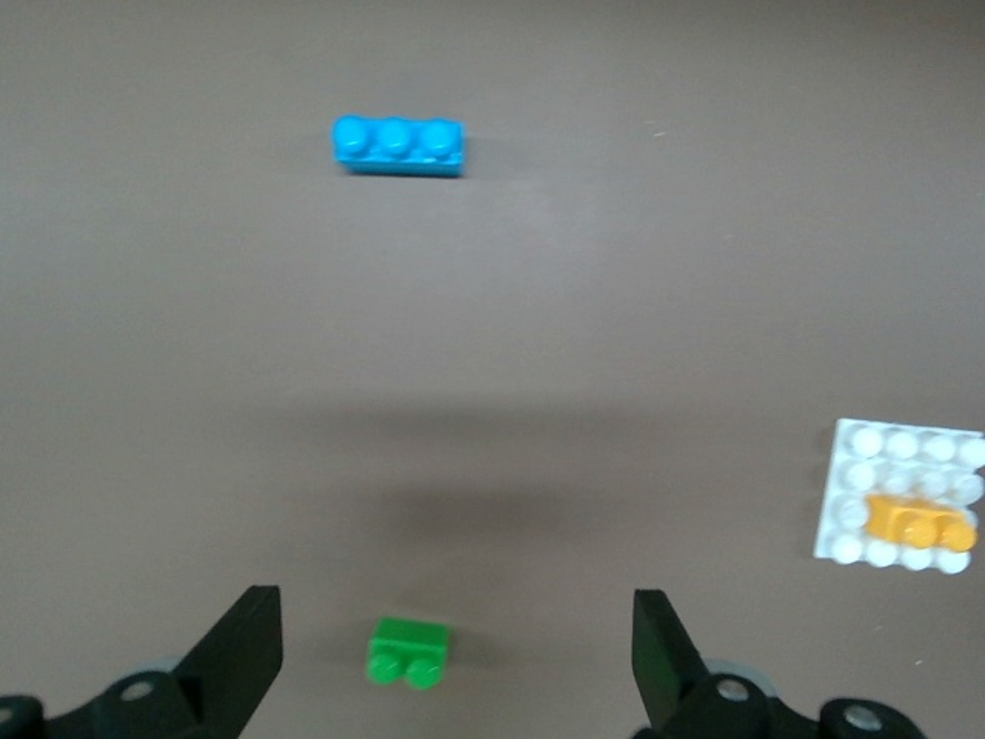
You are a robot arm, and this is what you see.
distance from camera to the yellow block? (Unit: centimetres) No need to be exact. Digits only. 49
Before the grasp: does the green brick fit within a 10 centimeters grip aperture? True or false? True
What's the camera depth reading for the green brick? (Unit: centimetres) No need to be exact. Digits only. 50
